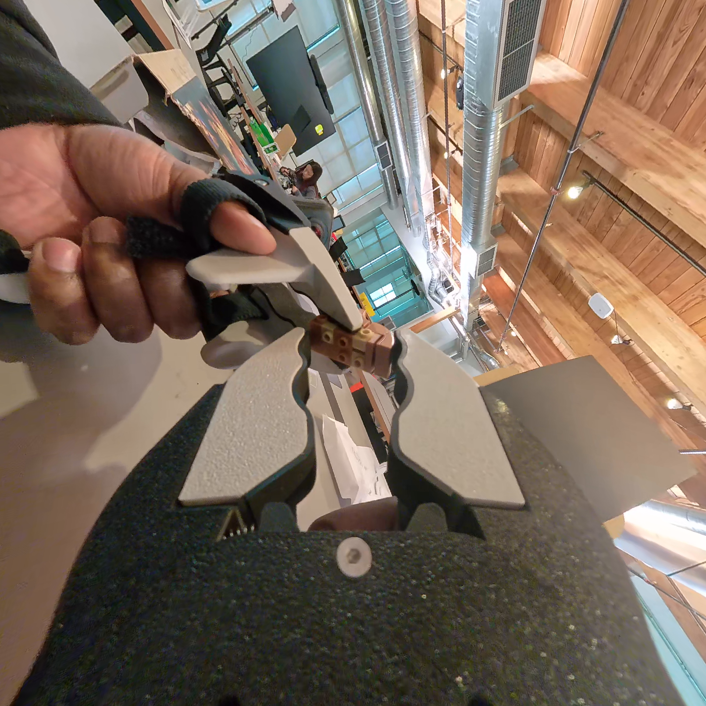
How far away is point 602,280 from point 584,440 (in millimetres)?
3507

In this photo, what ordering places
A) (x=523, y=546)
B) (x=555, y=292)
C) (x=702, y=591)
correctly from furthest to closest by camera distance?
(x=555, y=292)
(x=702, y=591)
(x=523, y=546)

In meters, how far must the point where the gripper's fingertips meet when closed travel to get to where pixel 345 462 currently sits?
0.308

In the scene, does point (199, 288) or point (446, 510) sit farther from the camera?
point (199, 288)

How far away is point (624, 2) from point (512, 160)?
2431mm

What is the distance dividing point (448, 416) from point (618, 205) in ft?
13.062

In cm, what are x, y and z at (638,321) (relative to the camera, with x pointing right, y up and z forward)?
(282.2, 30.7, 293.1)

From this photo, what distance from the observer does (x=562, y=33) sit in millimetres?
2486

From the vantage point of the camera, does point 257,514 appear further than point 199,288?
No

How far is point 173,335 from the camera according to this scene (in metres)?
0.153

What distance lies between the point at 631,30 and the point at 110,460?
361.7cm

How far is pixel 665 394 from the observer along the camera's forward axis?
337.8 cm

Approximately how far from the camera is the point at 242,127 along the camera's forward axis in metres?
3.436

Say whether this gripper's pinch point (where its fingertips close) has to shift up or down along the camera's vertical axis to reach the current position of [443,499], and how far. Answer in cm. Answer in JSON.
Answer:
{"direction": "down", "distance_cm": 4.1}

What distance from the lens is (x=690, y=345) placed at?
274.7cm

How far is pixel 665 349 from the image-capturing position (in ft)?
9.177

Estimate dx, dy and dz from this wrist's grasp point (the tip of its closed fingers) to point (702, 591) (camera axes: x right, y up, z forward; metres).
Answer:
(3.348, -2.293, 2.693)

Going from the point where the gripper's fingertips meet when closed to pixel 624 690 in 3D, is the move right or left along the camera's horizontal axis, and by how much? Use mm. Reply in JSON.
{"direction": "right", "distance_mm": 35}

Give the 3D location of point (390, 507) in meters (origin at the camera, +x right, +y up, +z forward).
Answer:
(0.026, -0.109, 0.210)

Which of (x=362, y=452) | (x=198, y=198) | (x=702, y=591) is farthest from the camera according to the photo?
(x=702, y=591)

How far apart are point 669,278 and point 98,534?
4076 mm

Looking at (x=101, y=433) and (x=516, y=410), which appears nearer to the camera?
(x=101, y=433)

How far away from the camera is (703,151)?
2.028 meters

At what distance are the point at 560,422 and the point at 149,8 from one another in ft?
6.699

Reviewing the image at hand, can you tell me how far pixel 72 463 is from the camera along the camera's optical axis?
143mm

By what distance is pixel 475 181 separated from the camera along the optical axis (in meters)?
3.348

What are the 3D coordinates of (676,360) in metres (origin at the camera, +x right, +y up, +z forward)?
(3.002, -0.070, 2.747)
